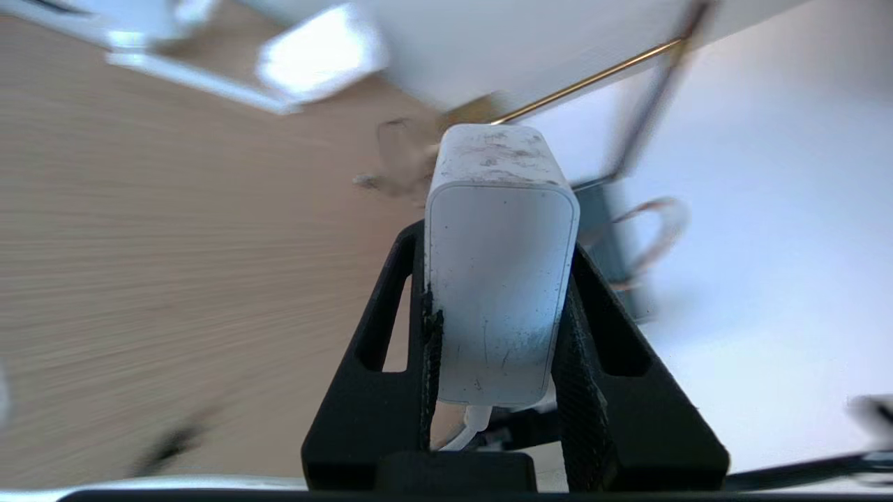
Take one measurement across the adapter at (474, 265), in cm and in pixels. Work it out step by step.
True size ≈ 2.9 cm
Edges: (424, 262), (569, 271)
Size in pixels = √((569 - 424)² + (271 - 262)²) = 145 px
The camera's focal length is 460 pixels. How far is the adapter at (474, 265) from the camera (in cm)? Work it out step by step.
Depth = focal length · true size / size in pixels = 460 · 2.9 / 145 = 9.2 cm
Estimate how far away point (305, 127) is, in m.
0.506
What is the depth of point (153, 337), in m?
0.313
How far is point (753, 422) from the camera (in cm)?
79.8
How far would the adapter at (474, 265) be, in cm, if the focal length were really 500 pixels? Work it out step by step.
Depth = focal length · true size / size in pixels = 500 · 2.9 / 145 = 10.0 cm
